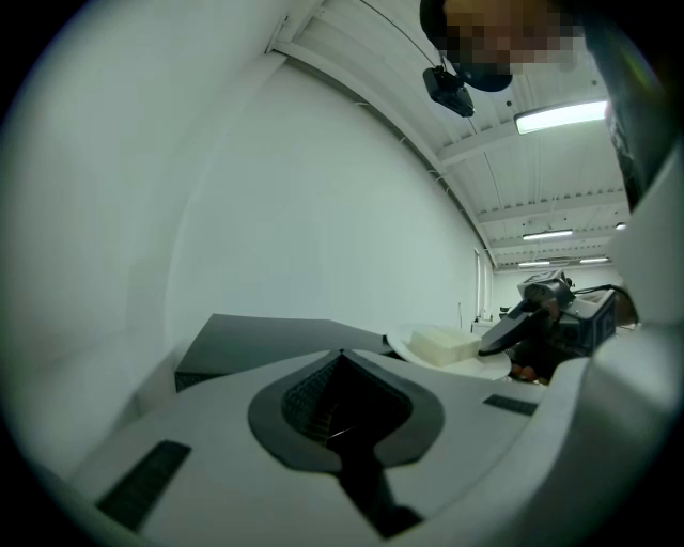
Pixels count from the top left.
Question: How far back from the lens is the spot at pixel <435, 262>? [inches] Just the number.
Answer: 58.5

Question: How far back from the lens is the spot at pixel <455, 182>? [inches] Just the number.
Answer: 73.8

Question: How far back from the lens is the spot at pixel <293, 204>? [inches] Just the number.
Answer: 27.0

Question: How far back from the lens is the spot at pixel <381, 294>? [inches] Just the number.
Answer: 38.4

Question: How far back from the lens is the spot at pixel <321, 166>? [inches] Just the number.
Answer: 30.8

